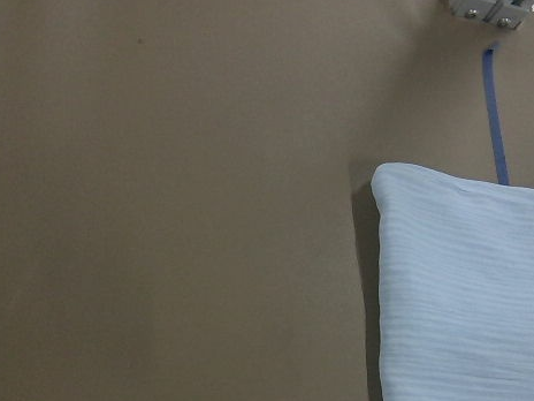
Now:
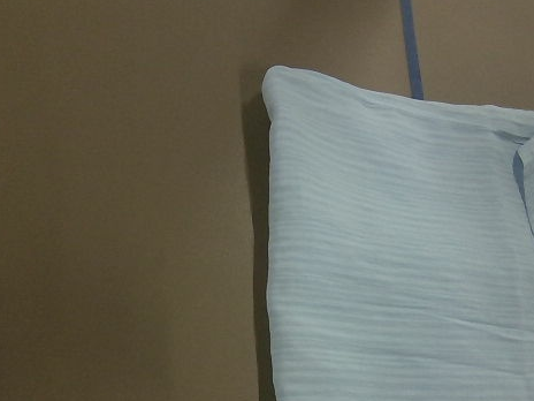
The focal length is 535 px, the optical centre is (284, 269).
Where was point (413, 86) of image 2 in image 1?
[499, 170]
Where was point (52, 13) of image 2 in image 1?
[201, 122]
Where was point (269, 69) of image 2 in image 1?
[379, 167]
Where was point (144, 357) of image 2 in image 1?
out of view
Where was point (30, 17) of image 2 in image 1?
[184, 127]
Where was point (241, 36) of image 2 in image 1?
[352, 134]
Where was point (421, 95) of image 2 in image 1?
[506, 178]
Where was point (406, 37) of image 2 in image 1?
[494, 127]
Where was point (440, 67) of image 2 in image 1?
[524, 154]
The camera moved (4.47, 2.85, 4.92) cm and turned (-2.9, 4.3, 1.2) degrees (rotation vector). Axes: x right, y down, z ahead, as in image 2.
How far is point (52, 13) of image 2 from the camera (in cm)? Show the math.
Match in image 1: (201, 122)
Lens distortion: small
With the camera's turn undone = (201, 122) rotated by (2.9, -4.3, -1.2) degrees = (154, 92)
Parallax in x = 154 − 52 = 102 px
Pixels from centre = 154 − 284 = -130 px
Depth = (focal length × move right − pixels from centre × move ahead) / parallax = (535 × 4.47 − (-130) × 4.92) / 102 = (2391.45 − (-639.6)) / 102 = 3031.05 / 102 = 29.7 cm
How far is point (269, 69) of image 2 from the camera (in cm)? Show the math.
Match in image 1: (379, 167)
Lens distortion: small
With the camera's turn undone = (379, 167) rotated by (2.9, -4.3, -1.2) degrees = (336, 138)
Parallax in y = 138 − 69 = 69 px
Pixels from centre = 138 − 269 = -131 px
Depth = (focal length × move down − pixels from centre × move ahead) / parallax = (535 × 2.85 − (-131) × 4.92) / 69 = (1524.75 − (-644.52)) / 69 = 2169.27 / 69 = 31.4 cm
